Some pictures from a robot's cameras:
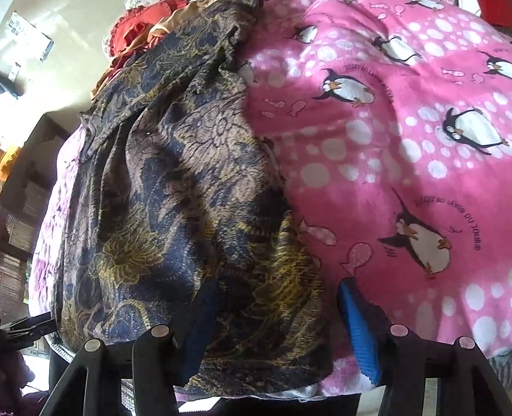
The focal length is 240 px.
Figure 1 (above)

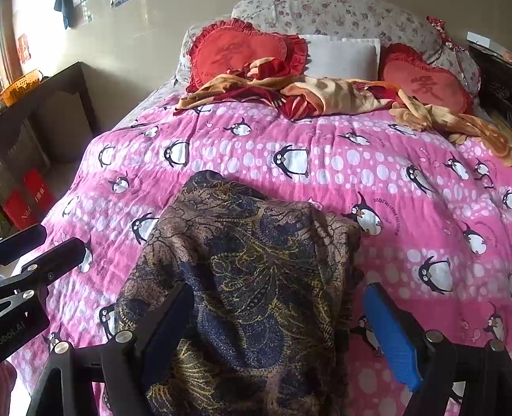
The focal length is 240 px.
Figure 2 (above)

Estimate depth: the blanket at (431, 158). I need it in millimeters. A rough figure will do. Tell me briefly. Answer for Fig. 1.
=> I'd say 141 mm.
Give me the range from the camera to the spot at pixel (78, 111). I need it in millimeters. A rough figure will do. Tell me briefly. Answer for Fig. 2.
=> Maybe 1370 mm.
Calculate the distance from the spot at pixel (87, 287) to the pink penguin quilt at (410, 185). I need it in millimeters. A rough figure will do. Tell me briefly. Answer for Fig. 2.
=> It's about 447 mm.
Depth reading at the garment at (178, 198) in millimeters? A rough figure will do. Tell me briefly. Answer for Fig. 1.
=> Maybe 184 mm.
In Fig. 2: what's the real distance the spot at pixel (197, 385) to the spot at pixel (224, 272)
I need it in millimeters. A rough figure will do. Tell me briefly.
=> Estimated: 106 mm.
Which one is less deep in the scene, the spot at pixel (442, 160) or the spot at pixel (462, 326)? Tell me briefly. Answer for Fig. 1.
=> The spot at pixel (462, 326) is in front.
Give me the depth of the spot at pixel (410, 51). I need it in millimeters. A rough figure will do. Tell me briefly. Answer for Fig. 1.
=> It's 182 mm away.
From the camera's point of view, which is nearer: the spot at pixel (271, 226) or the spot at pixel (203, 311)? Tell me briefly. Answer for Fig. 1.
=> The closer one is the spot at pixel (203, 311).
